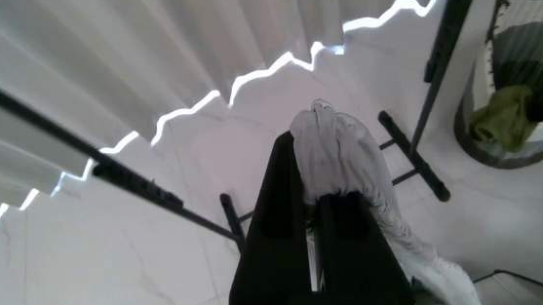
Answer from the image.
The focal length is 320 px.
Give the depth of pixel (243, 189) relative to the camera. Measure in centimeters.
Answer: 130.3 cm
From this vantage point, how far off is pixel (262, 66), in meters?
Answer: 1.474 m
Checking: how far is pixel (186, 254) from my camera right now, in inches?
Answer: 49.2 in
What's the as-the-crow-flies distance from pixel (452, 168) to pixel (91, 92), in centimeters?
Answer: 137.6 cm
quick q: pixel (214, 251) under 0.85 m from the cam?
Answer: no
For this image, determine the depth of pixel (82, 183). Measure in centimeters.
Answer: 153.8 cm
